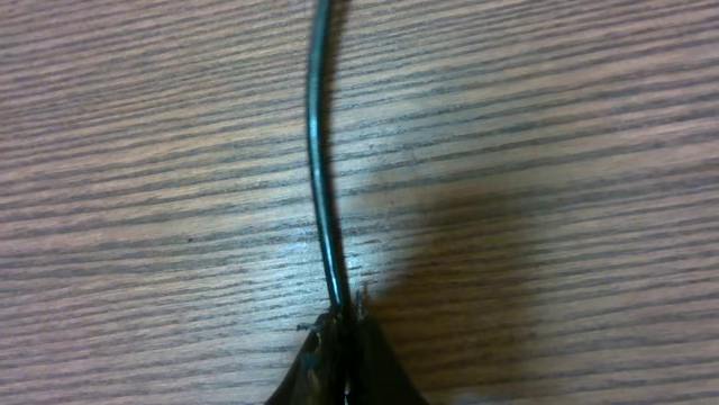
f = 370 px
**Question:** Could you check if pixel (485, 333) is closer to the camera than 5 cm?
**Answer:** No.

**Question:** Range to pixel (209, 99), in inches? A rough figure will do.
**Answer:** Approximately 4 in.

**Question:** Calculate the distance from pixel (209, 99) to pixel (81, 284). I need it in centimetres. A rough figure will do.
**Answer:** Approximately 7 cm.

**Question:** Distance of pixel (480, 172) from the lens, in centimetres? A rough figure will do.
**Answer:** Approximately 10 cm.

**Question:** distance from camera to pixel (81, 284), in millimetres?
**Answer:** Approximately 112 mm.

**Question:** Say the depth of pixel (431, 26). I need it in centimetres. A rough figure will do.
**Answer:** Approximately 10 cm.

